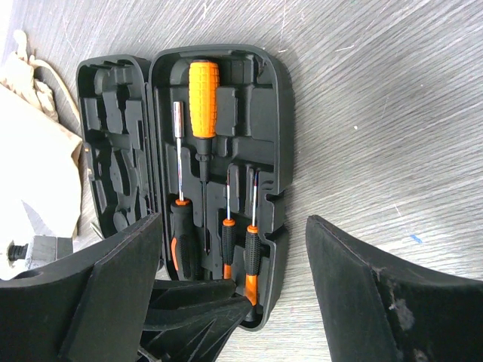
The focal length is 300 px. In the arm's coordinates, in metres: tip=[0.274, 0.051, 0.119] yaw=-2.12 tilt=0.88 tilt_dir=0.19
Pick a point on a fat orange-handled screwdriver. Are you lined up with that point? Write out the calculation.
Fat orange-handled screwdriver: pixel (204, 71)
Going straight down, the gripper lands at: (322, 179)
Gap right in the picture ≈ -0.092 m
Gap up in the picture ≈ 0.081 m
Picture right, in the arm's axes = (cos(yaw), sin(yaw)) = (cos(-2.12), sin(-2.12)) = (-0.522, -0.853)
Picture up, in the arm's axes = (-sin(yaw), cos(yaw)) = (0.853, -0.522)
Move = gap right × picture right + gap up × picture up = -0.092 × (-0.522, -0.853) + 0.081 × (0.853, -0.522) = (0.117, 0.036) m
Goal = tip + move = (0.274, 0.051) + (0.117, 0.036) = (0.391, 0.087) m
Distance to move = √(0.117² + 0.036²) = 0.122 m
Lined up (within 0.02 m)? 0.122 ≥ 0.02, so no
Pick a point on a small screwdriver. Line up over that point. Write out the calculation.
Small screwdriver: pixel (229, 235)
Going straight down, the gripper lands at: (322, 179)
Gap right in the picture ≈ -0.074 m
Gap up in the picture ≈ -0.061 m
Picture right, in the arm's axes = (cos(yaw), sin(yaw)) = (cos(-2.12), sin(-2.12)) = (-0.522, -0.853)
Picture up, in the arm's axes = (-sin(yaw), cos(yaw)) = (0.853, -0.522)
Move = gap right × picture right + gap up × picture up = -0.074 × (-0.522, -0.853) + (-0.061) × (0.853, -0.522) = (-0.013, 0.095) m
Goal = tip + move = (0.274, 0.051) + (-0.013, 0.095) = (0.261, 0.146) m
Distance to move = √((-0.013)² + 0.095²) = 0.096 m
Already lined up (within 0.02 m)? 0.096 ≥ 0.02, so no
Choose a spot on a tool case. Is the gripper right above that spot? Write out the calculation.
Tool case: pixel (128, 93)
Going straight down, the gripper lands at: (322, 179)
Gap right in the picture ≈ -0.230 m
Gap up in the picture ≈ 0.068 m
Picture right, in the arm's axes = (cos(yaw), sin(yaw)) = (cos(-2.12), sin(-2.12)) = (-0.522, -0.853)
Picture up, in the arm's axes = (-sin(yaw), cos(yaw)) = (0.853, -0.522)
Move = gap right × picture right + gap up × picture up = -0.230 × (-0.522, -0.853) + 0.068 × (0.853, -0.522) = (0.178, 0.161) m
Goal = tip + move = (0.274, 0.051) + (0.178, 0.161) = (0.452, 0.212) m
Distance to move = √(0.178² + 0.161²) = 0.240 m
Lined up (within 0.02 m)? 0.240 ≥ 0.02, so no
